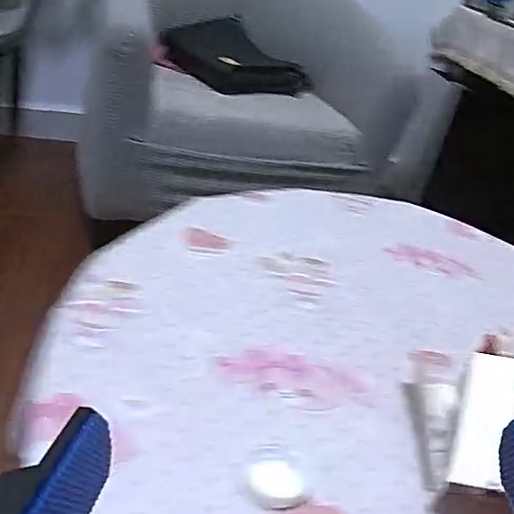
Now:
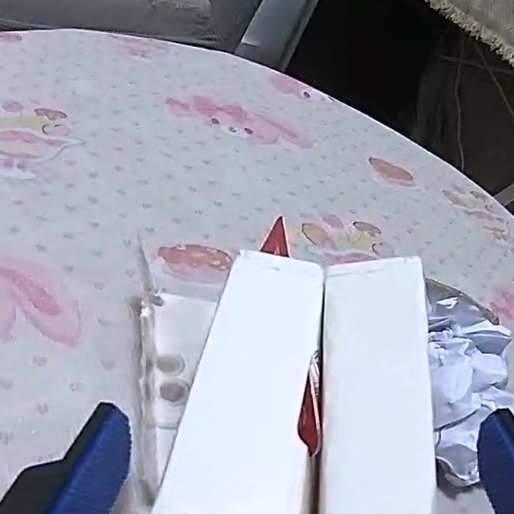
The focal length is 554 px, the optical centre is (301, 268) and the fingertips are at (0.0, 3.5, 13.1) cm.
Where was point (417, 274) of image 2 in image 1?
out of view
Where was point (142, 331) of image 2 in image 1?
[418, 402]
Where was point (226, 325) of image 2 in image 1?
[474, 398]
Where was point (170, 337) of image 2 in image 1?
[433, 406]
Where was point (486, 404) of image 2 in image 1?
out of view
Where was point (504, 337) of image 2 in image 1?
out of view
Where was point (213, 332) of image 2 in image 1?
[469, 398]
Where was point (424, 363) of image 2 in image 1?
out of view
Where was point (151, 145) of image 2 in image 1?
[384, 283]
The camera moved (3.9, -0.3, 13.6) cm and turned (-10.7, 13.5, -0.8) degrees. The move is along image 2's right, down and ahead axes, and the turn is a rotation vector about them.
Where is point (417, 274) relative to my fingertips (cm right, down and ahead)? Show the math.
In image 1: out of view, so can't triangulate
Depth by eye: about 13.3 cm
Right of the camera = (x - centre x) * depth / focal length = (417 - 301) * 13.3 / 554 = 2.8 cm
Down from the camera = (y - centre y) * depth / focal length = (274 - 268) * 13.3 / 554 = 0.1 cm
From the fingertips = (right, down, depth) - fingertips = (2.8, 0.1, 13.3) - (0.0, 3.5, 13.1) = (2.8, -3.4, 0.2) cm
Between the fingers? no
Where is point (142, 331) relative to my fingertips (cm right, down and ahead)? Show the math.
In image 1: (418, 402)
Lens distortion: too large to triangulate
Depth by eye: about 16.9 cm
Right of the camera: about -5.0 cm
Down from the camera: about 2.0 cm
From the fingertips = (right, down, depth) - fingertips = (-5.0, 2.0, 16.9) - (0.0, 3.5, 13.1) = (-5.0, -1.5, 3.8) cm
Between the fingers? no
